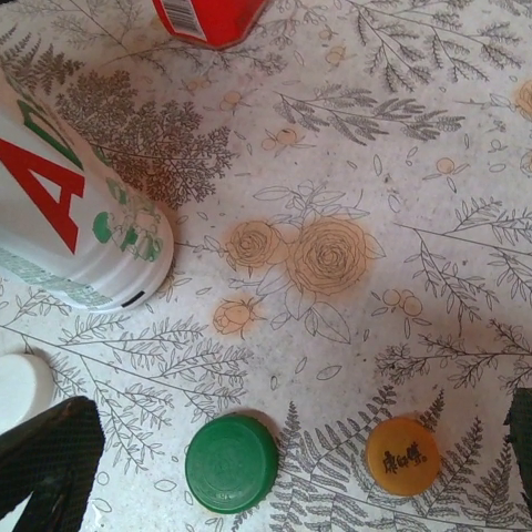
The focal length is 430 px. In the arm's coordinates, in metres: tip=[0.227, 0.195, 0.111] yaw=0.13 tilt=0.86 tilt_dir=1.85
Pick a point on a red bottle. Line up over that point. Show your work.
Red bottle: at (210, 22)
Spot straight below the gripper: (344, 428)
Error right in the picture ~ -0.065 m
Error up in the picture ~ 0.224 m
Picture right, in the arm's axes = (cos(yaw), sin(yaw)) = (cos(0.13), sin(0.13)) = (0.992, 0.130)
Picture up, in the arm's axes = (-sin(yaw), cos(yaw)) = (-0.130, 0.992)
Move = error right * picture right + error up * picture up = -0.065 * (0.992, 0.130) + 0.224 * (-0.130, 0.992) = (-0.094, 0.214) m
New position = tip + move = (0.227, 0.195) + (-0.094, 0.214) = (0.133, 0.409) m
Distance to move = sqrt((-0.094)**2 + 0.214**2) = 0.234 m
Lined up to begin with (within 0.02 m)? 0.234 >= 0.02, so no
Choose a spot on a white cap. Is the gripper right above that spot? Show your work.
White cap: at (12, 388)
Spot straight below the gripper: (344, 428)
Error right in the picture ~ -0.164 m
Error up in the picture ~ 0.019 m
Picture right, in the arm's axes = (cos(yaw), sin(yaw)) = (cos(0.13), sin(0.13)) = (0.992, 0.130)
Picture up, in the arm's axes = (-sin(yaw), cos(yaw)) = (-0.130, 0.992)
Move = error right * picture right + error up * picture up = -0.164 * (0.992, 0.130) + 0.019 * (-0.130, 0.992) = (-0.165, -0.002) m
New position = tip + move = (0.227, 0.195) + (-0.165, -0.002) = (0.062, 0.193) m
Distance to move = sqrt((-0.165)**2 + (-0.002)**2) = 0.165 m
Lined up (within 0.02 m)? 0.165 >= 0.02, so no
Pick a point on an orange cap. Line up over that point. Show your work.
Orange cap: at (401, 449)
Spot straight below the gripper: (344, 428)
Error right in the picture ~ 0.023 m
Error up in the picture ~ -0.008 m
Picture right, in the arm's axes = (cos(yaw), sin(yaw)) = (cos(0.13), sin(0.13)) = (0.992, 0.130)
Picture up, in the arm's axes = (-sin(yaw), cos(yaw)) = (-0.130, 0.992)
Move = error right * picture right + error up * picture up = 0.023 * (0.992, 0.130) + (-0.008) * (-0.130, 0.992) = (0.024, -0.005) m
New position = tip + move = (0.227, 0.195) + (0.024, -0.005) = (0.251, 0.190) m
Distance to move = sqrt(0.024**2 + (-0.005)**2) = 0.025 m
Lined up to begin with (within 0.02 m)? 0.025 >= 0.02, so no
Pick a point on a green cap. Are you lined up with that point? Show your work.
Green cap: at (232, 454)
Spot straight below the gripper: (344, 428)
Error right in the picture ~ -0.048 m
Error up in the picture ~ -0.011 m
Picture right, in the arm's axes = (cos(yaw), sin(yaw)) = (cos(0.13), sin(0.13)) = (0.992, 0.130)
Picture up, in the arm's axes = (-sin(yaw), cos(yaw)) = (-0.130, 0.992)
Move = error right * picture right + error up * picture up = -0.048 * (0.992, 0.130) + (-0.011) * (-0.130, 0.992) = (-0.046, -0.017) m
New position = tip + move = (0.227, 0.195) + (-0.046, -0.017) = (0.181, 0.178) m
Distance to move = sqrt((-0.046)**2 + (-0.017)**2) = 0.049 m
Lined up (within 0.02 m)? 0.049 >= 0.02, so no
